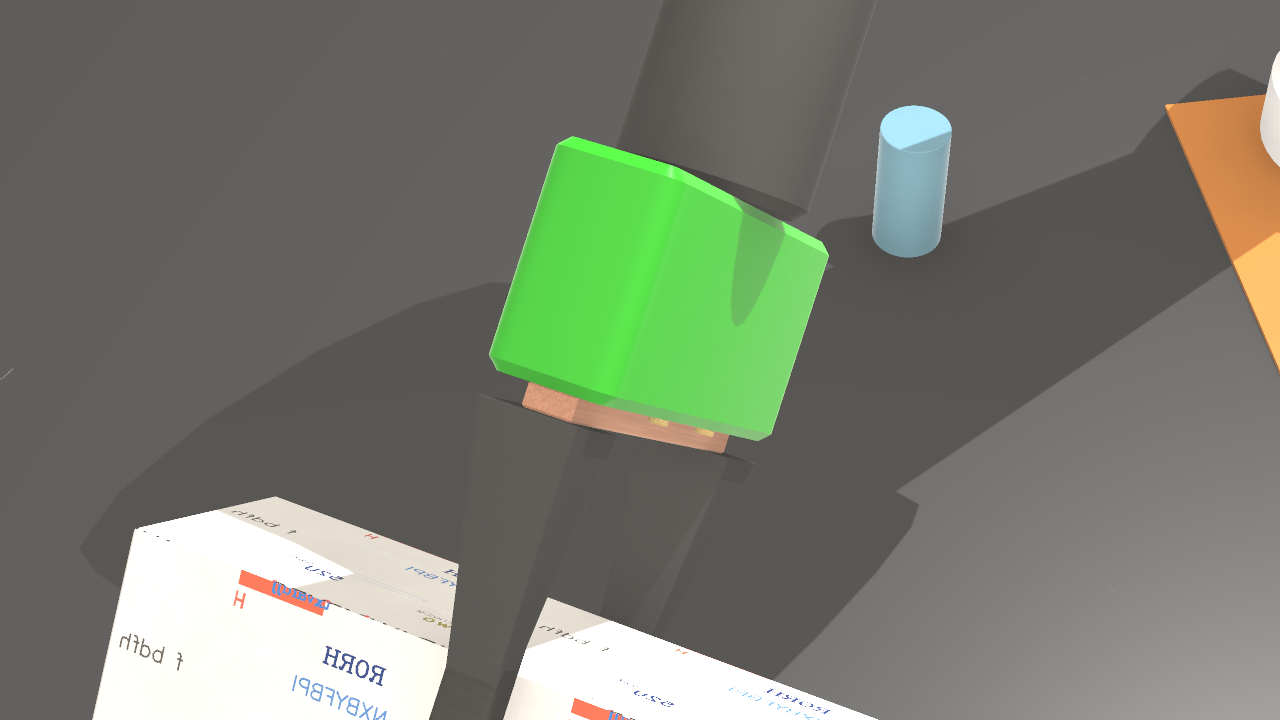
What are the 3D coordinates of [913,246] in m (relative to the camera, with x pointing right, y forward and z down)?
(0.102, 0.946, -0.042)

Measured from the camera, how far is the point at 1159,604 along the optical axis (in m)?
0.84

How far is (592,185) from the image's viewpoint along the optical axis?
55.6cm

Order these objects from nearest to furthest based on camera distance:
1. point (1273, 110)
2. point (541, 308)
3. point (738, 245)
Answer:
point (541, 308)
point (738, 245)
point (1273, 110)

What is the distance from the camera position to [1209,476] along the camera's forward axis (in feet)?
2.87

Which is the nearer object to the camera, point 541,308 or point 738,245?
point 541,308

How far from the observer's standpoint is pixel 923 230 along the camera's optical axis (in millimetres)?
941

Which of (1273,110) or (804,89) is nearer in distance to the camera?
(804,89)

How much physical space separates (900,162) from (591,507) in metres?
0.17

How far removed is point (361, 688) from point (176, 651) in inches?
2.00

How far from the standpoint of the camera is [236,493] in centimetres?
87.4

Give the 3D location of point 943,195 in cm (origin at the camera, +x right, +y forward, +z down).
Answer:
(11.2, 93.6, -6.1)

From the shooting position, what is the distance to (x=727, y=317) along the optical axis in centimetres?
60.4

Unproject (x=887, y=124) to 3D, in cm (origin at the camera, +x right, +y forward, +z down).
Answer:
(9.0, 92.2, -8.5)

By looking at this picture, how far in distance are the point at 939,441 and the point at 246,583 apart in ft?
1.14

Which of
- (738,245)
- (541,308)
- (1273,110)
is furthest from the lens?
(1273,110)

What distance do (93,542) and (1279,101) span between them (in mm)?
467

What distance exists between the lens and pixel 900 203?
931mm

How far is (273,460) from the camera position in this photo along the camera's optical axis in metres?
0.88

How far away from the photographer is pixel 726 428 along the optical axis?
63.1 centimetres

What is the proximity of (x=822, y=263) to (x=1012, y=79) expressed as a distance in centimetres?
38.6

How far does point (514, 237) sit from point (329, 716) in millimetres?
387
